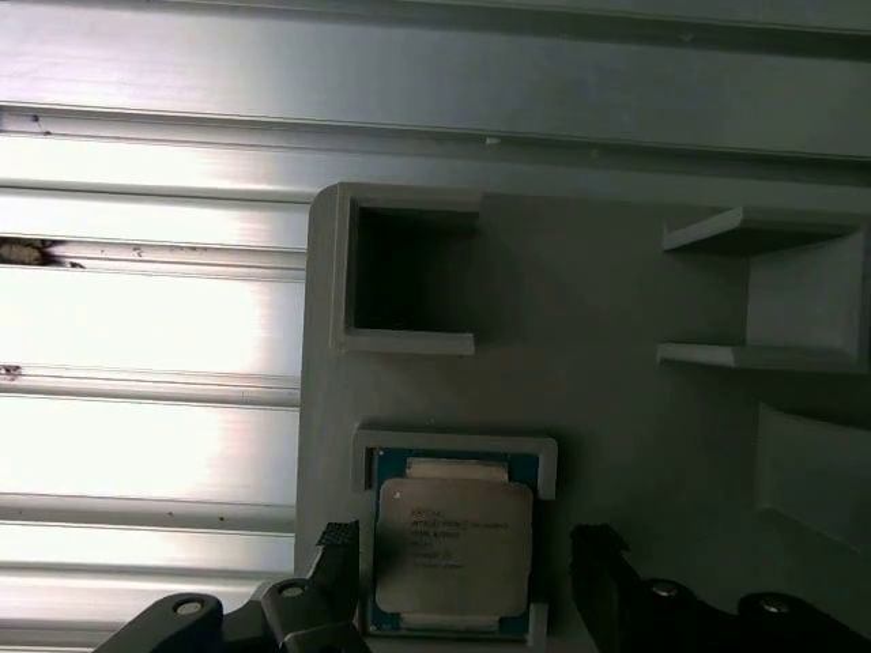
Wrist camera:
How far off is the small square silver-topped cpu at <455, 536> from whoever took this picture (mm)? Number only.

148

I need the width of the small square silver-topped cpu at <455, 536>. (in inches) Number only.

1.7

